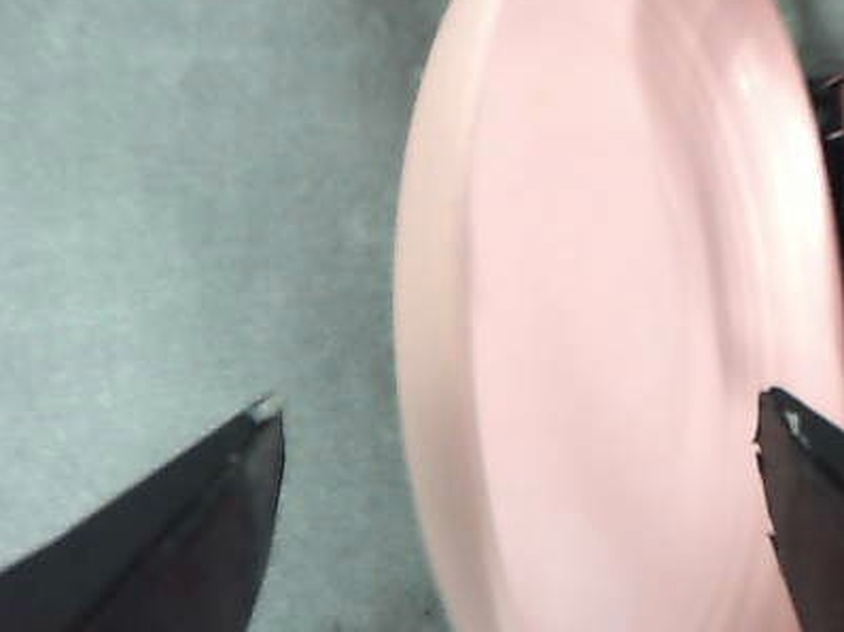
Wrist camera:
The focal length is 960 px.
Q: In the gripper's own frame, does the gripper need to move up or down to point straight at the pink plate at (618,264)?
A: Down.
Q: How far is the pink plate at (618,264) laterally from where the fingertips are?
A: Right 2.2 centimeters.
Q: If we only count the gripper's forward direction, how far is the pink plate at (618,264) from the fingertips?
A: 11.0 centimeters.
